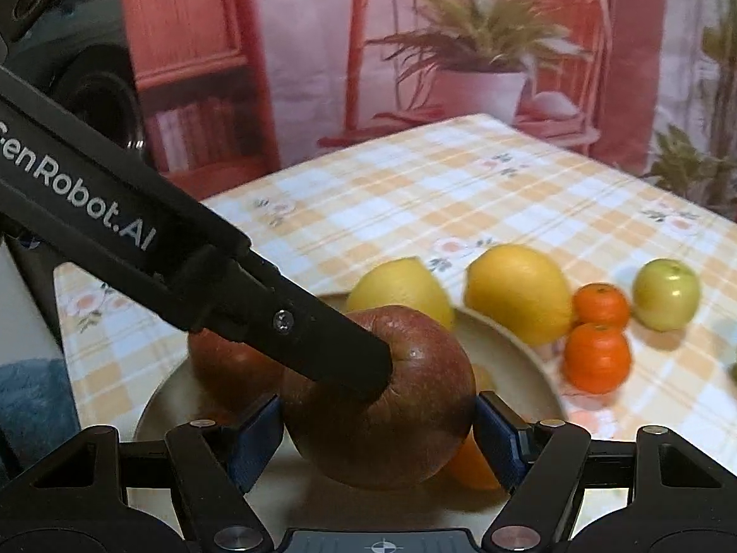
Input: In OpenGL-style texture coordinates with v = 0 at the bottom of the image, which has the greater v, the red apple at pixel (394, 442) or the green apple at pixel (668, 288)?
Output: The green apple.
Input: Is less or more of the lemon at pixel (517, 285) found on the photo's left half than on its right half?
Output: Less.
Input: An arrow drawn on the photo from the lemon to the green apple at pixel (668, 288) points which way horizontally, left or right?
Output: Right.
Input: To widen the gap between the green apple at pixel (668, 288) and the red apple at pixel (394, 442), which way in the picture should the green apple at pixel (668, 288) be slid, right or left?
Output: Right.
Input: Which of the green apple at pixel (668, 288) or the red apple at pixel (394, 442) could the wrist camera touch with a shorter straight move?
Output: The red apple.
